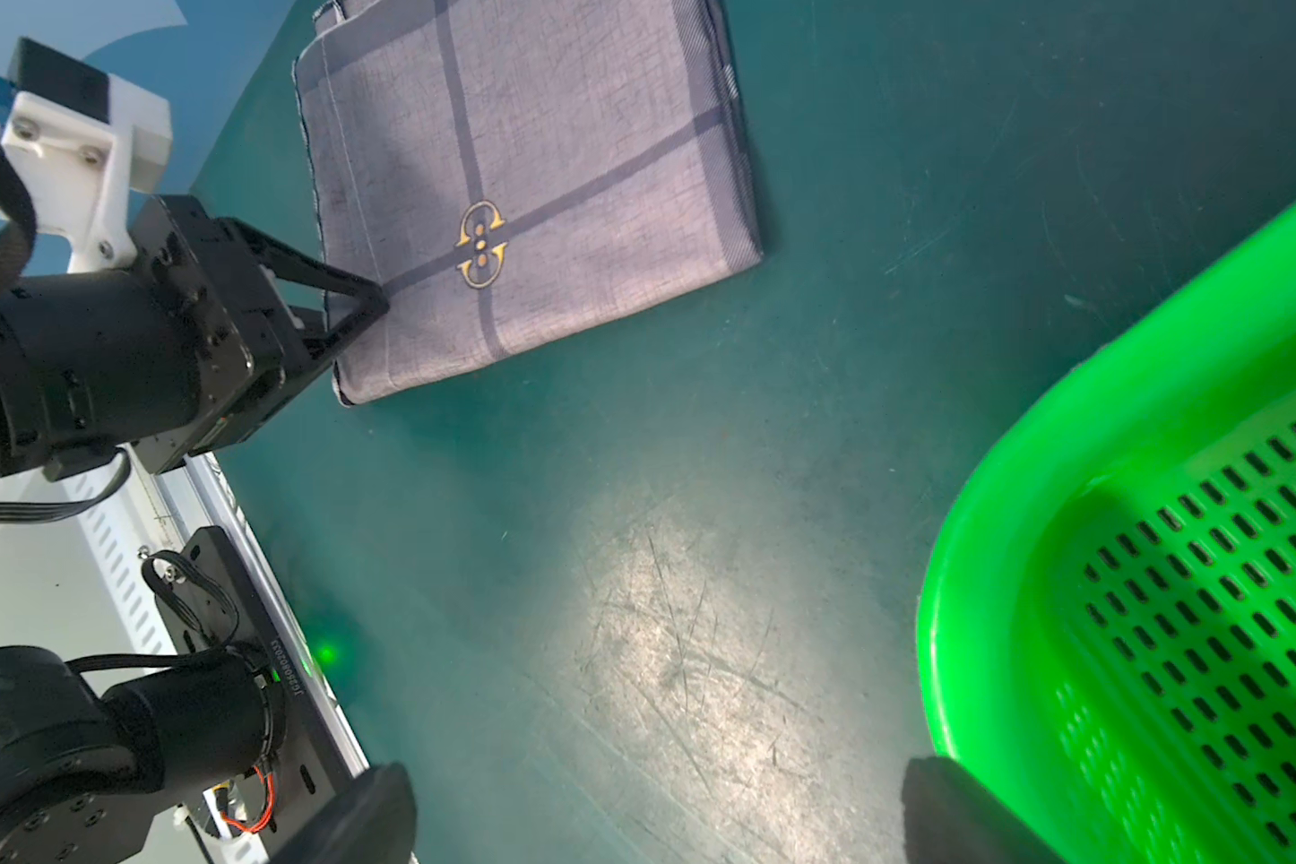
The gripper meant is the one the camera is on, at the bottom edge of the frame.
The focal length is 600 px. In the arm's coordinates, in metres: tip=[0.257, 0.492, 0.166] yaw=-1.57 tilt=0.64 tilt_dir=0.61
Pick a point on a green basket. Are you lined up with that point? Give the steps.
Green basket: at (1151, 688)
Going straight down, the gripper lands at: (795, 636)
Gap right in the image ≈ 0.111 m
Gap up in the image ≈ -0.005 m
Image right, in the arm's axes = (cos(yaw), sin(yaw)) = (cos(-1.57), sin(-1.57)) = (0.001, -1.000)
Image up, in the arm's axes = (-sin(yaw), cos(yaw)) = (1.000, 0.001)
Move = gap right * image right + gap up * image up = 0.111 * (0.001, -1.000) + (-0.005) * (1.000, 0.001) = (-0.005, -0.111) m
New position = tip + move = (0.257, 0.492) + (-0.005, -0.111) = (0.252, 0.381) m
Length of the move = sqrt((-0.005)^2 + (-0.111)^2) = 0.111 m
Lined up (within 0.02 m)? 0.111 >= 0.02, so no
